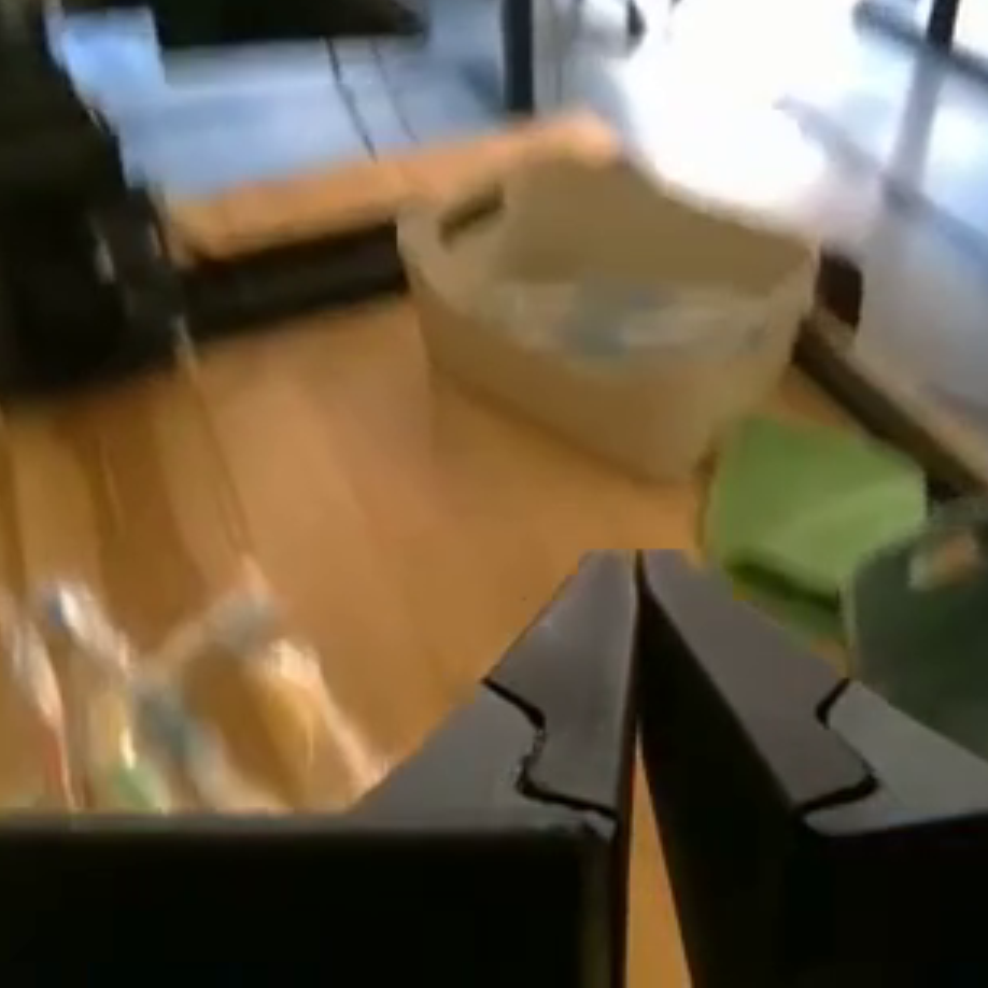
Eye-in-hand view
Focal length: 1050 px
Width of the pale bin please. Report lengths in cm. Digits only.
22
What distance is there between the green cloth located at [818, 498] and the pale bin located at [579, 217] (cm)? Digits only.
24
Who's closer to the camera, the pale bin or the green cloth located at [818, 498]?
green cloth
